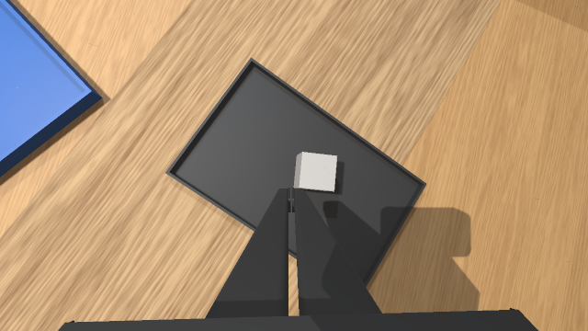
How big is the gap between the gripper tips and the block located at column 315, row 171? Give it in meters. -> Something like 0.074 meters.
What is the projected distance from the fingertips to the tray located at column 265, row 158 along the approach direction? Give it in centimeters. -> Roughly 9.7 centimeters ahead of the tips.
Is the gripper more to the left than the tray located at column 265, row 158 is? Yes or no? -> No
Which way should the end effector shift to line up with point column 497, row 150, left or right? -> Should be right.
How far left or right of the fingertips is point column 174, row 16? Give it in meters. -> Probably 0.103 meters left.
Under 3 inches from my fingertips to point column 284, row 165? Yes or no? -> No
